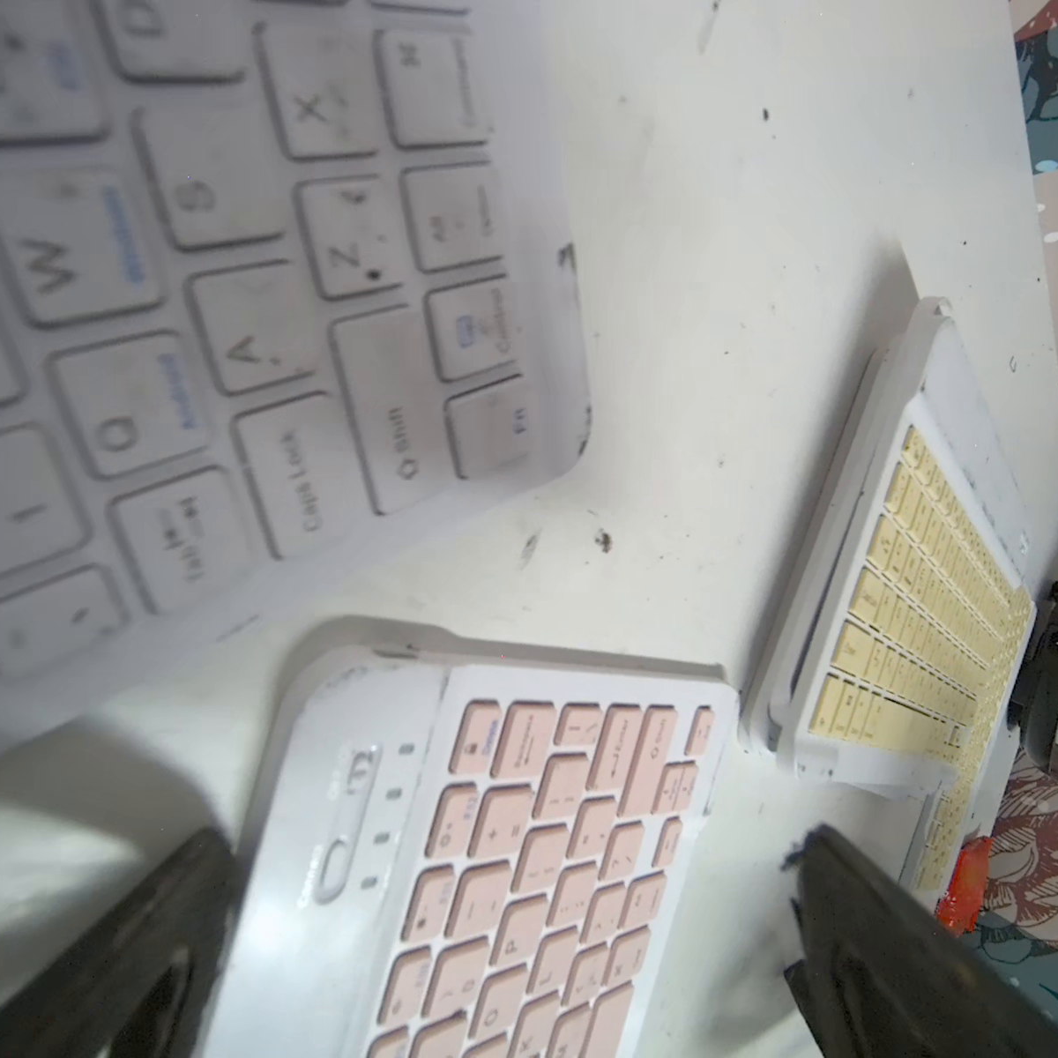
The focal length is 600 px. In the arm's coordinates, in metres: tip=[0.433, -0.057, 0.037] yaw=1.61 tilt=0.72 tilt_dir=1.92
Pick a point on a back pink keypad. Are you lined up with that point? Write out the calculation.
Back pink keypad: at (550, 831)
Where the gripper would land if lowered straight down: (435, 780)
Gap right in the picture ≈ 0.030 m
Gap up in the picture ≈ -0.028 m
Picture right, in the arm's axes = (cos(yaw), sin(yaw)) = (cos(1.61), sin(1.61)) = (-0.039, 0.999)
Picture up, in the arm's axes = (-sin(yaw), cos(yaw)) = (-0.999, -0.039)
Move = gap right × picture right + gap up × picture up = 0.030 × (-0.039, 0.999) + (-0.028) × (-0.999, -0.039) = (0.027, 0.031) m
Target = tip + move = (0.433, -0.057) + (0.027, 0.031) = (0.460, -0.026) m
Length of the move = √(0.027² + 0.031²) = 0.041 m
Lined up (within 0.02 m)? 0.041 ≥ 0.02, so no
